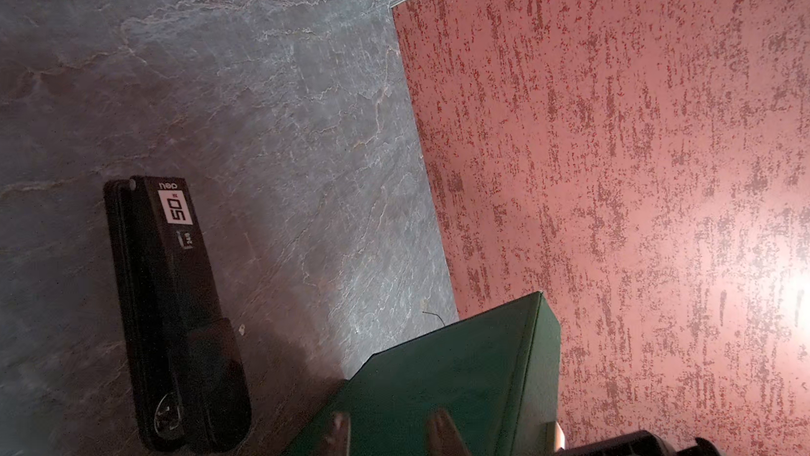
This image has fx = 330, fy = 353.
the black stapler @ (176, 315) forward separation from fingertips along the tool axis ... 2.9 in.
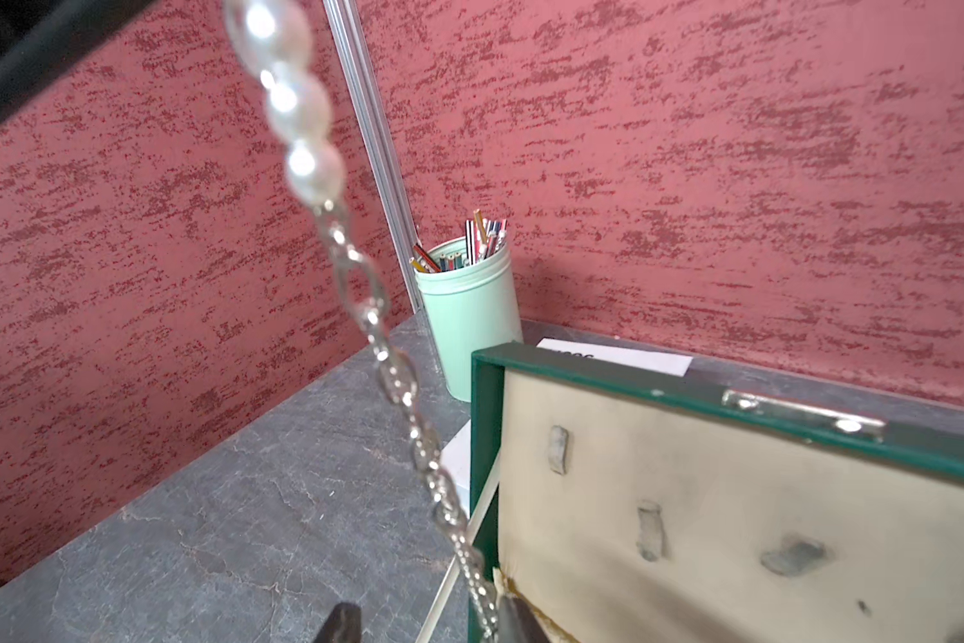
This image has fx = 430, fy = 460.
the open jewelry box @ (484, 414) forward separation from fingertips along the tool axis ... 4.3 in.
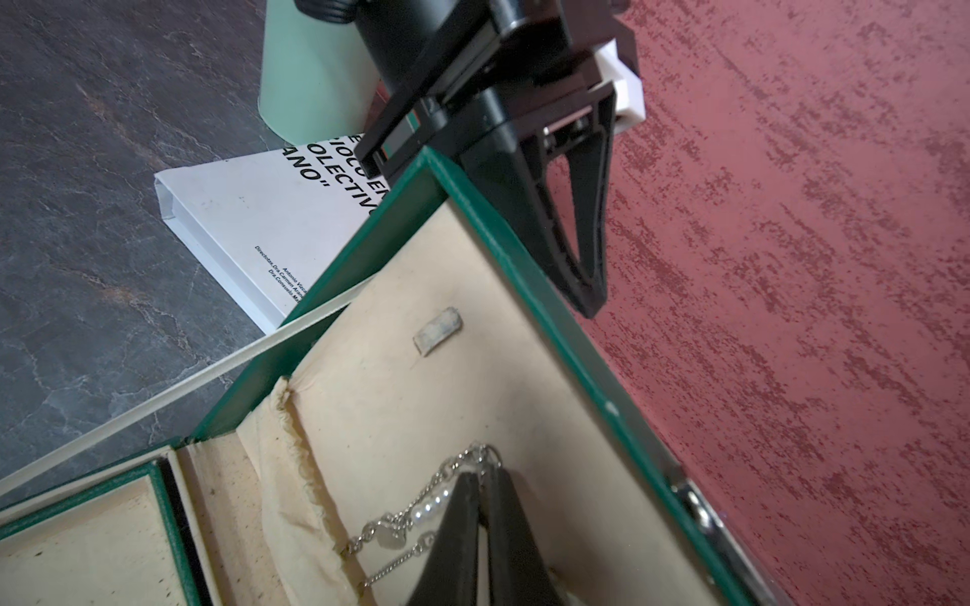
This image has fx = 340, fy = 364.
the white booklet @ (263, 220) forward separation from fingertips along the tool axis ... 6.9 in.
